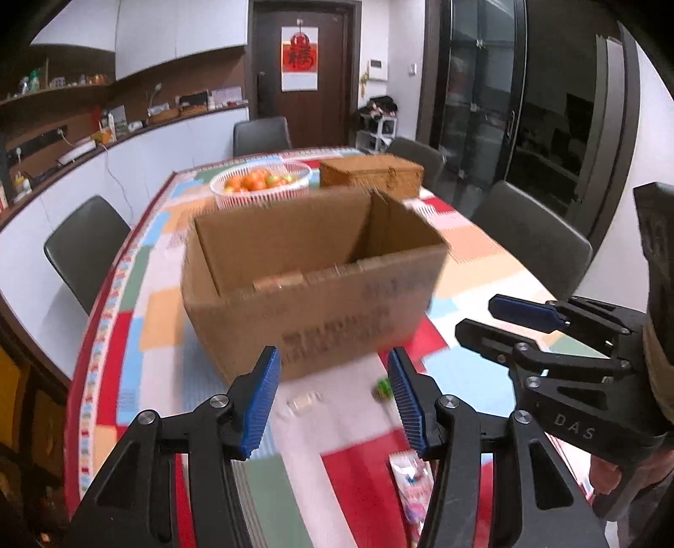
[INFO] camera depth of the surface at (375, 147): 202 centimetres
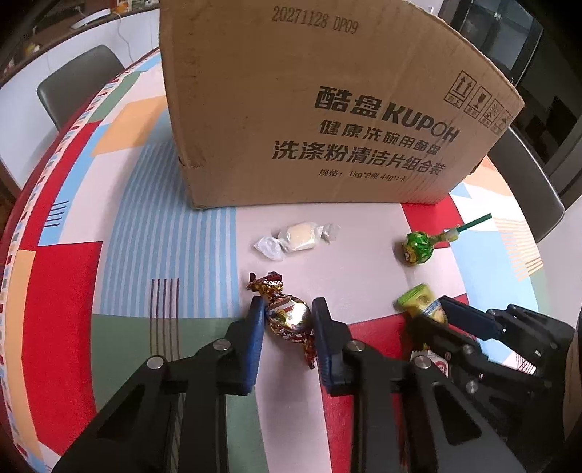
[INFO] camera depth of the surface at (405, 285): 15 centimetres
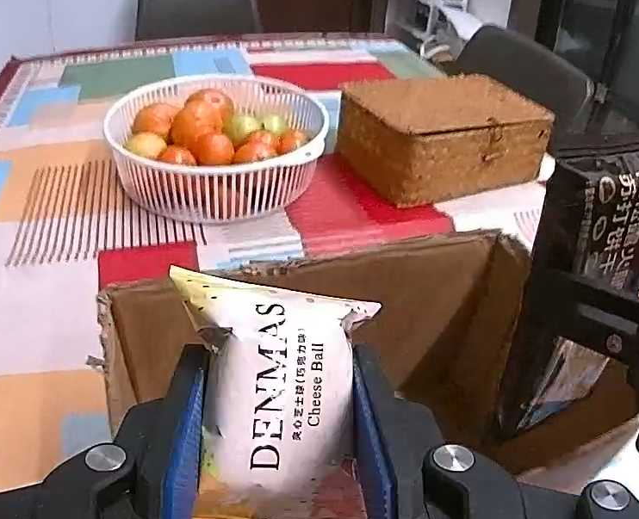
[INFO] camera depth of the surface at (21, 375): 37 centimetres
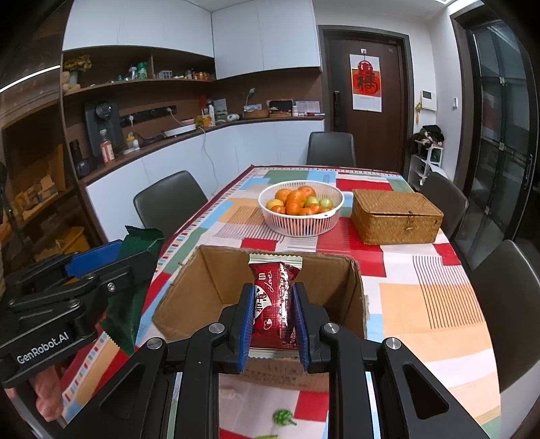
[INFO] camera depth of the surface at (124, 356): 28 centimetres
